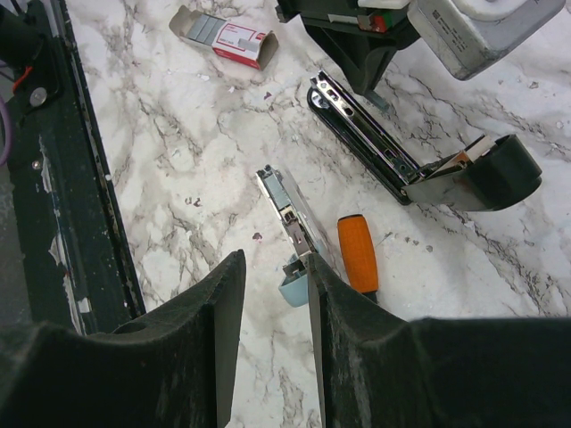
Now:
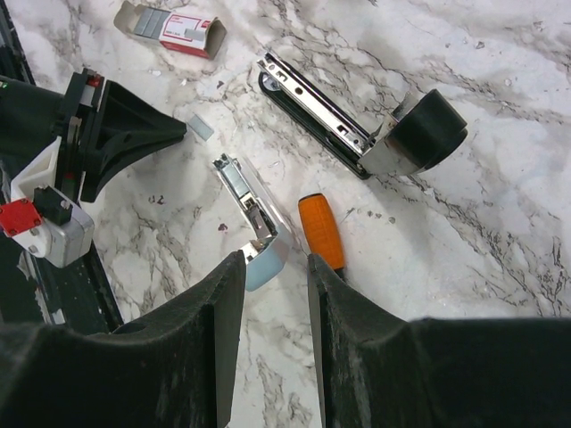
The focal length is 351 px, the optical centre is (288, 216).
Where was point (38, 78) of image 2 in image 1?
[88, 71]
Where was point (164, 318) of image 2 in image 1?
on the gripper
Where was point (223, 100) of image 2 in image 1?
[269, 111]
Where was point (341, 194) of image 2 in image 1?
[380, 217]
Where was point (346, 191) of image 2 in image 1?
[385, 214]
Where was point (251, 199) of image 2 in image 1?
[291, 212]
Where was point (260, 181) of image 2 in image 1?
[300, 195]
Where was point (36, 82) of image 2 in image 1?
[85, 74]
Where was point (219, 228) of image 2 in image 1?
[254, 237]
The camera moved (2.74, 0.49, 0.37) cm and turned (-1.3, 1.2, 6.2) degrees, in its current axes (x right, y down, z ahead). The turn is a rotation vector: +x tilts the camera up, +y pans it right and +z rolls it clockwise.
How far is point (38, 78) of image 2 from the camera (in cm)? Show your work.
Same point in image 1: (88, 71)
Lens distortion: small
With the camera's turn undone = (88, 71) rotated by (1.3, -1.2, -6.2) degrees = (61, 83)
Parallax in x = 61 - 38 = 23 px
Pixels from centre = 61 - 288 = -227 px
Depth = (focal length × move right - pixels from centre × move ahead) / parallax = (351 × 2.74 - (-227) × 0.37) / 23 = (961.74 - (-83.99)) / 23 = 1045.73 / 23 = 45.5 cm
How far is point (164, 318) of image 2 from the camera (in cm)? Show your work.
Same point in image 1: it moves with the camera, so can't triangulate
Estimated depth ≈ 8.1 cm
